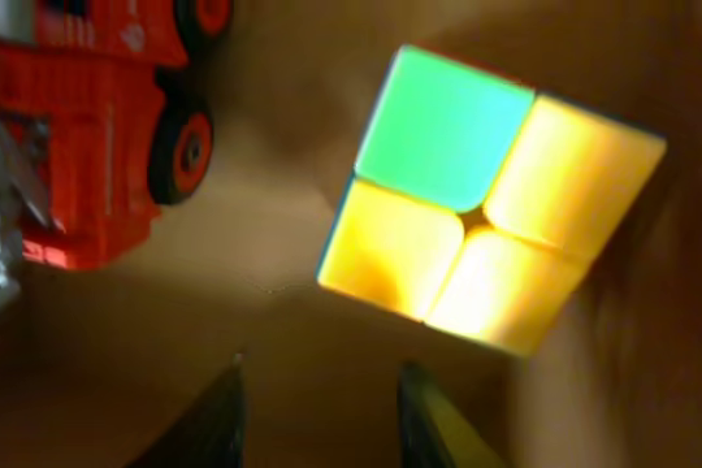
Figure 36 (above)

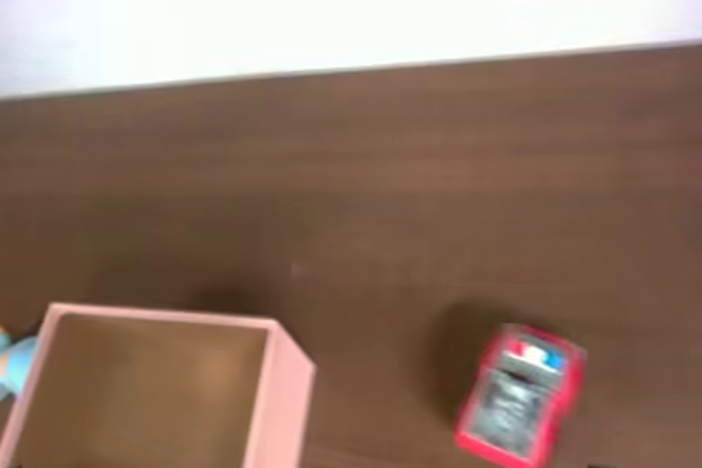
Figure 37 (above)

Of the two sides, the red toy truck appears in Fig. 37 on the right.
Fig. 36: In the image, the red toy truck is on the left.
